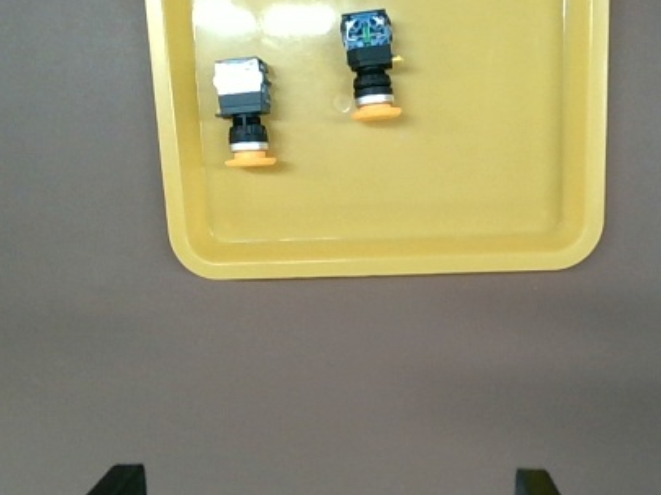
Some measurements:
What left-right and up-down translation of the end effector aligns it with the yellow tray at column 171, row 105, leaving depth alone, in centimeters? No need to be exact.
Answer: left by 14, up by 13
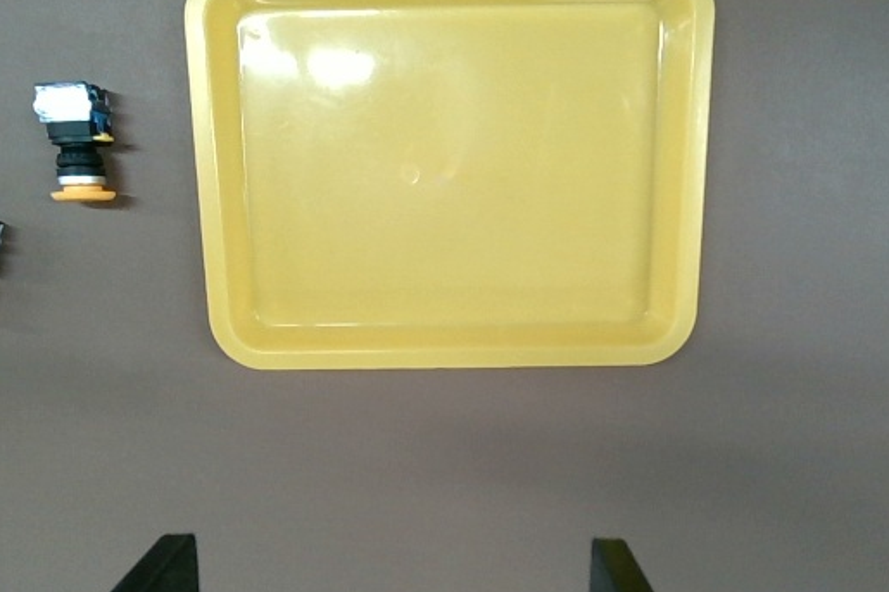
What left-right and up-down translation of the end effector aligns it with the yellow tray at column 451, row 161, leaving depth alone, in centimeters? No need to be exact.
Answer: right by 2, up by 13
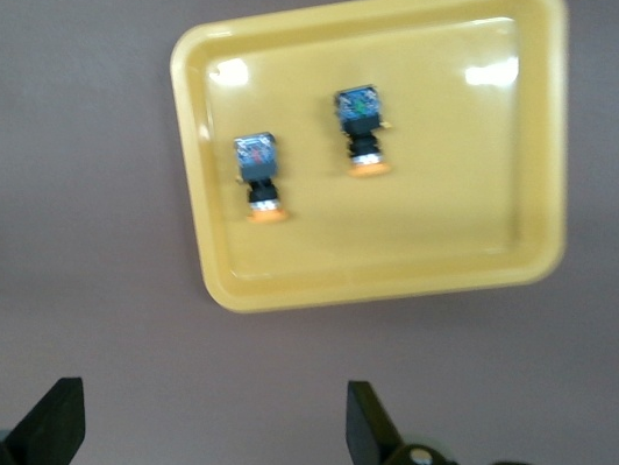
What left-right and up-down translation of the end effector aligns it with the shallow yellow plastic tray at column 538, row 131, leaving depth alone, in centimeters? No need to be exact.
Answer: right by 27, up by 12
